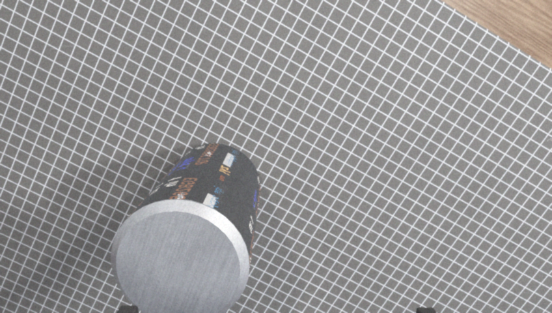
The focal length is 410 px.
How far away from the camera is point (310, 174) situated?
0.306 m

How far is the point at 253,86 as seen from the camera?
0.952 ft

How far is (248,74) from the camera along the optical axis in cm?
28.8

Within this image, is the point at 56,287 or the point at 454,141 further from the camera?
the point at 56,287

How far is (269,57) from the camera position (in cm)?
28.5

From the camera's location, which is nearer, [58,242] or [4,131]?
[4,131]

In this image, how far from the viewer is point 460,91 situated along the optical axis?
0.289 m

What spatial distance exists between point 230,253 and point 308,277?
0.156m

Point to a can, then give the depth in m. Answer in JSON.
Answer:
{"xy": [191, 235], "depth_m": 0.187}

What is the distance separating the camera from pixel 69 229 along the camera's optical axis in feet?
1.050

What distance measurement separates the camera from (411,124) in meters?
0.296

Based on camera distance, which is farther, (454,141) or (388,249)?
(388,249)

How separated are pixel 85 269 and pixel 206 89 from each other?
0.177 meters

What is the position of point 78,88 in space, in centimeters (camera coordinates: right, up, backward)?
(-14.0, 4.8, -29.2)

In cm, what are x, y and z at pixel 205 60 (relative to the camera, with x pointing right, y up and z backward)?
(-4.9, 6.6, -28.6)

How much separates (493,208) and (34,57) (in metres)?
0.352

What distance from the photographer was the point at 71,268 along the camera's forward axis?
1.079 ft

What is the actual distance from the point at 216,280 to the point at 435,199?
0.191 metres
